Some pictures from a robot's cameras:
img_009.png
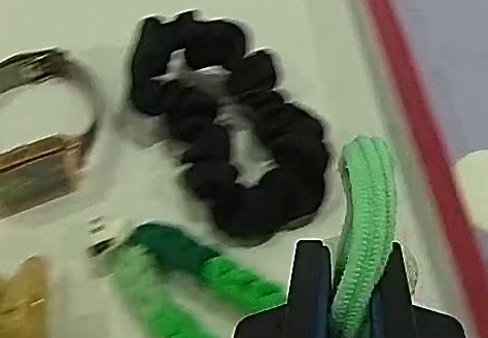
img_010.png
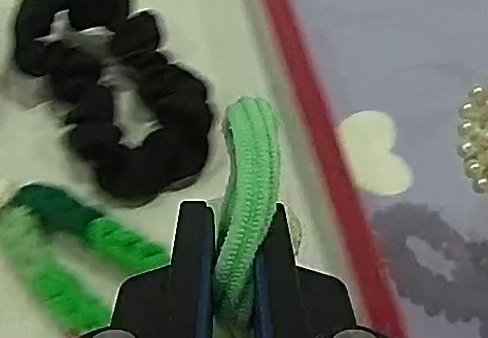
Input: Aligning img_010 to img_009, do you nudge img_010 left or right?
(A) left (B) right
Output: B
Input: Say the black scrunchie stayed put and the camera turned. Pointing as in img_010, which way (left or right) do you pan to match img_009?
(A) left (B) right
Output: A
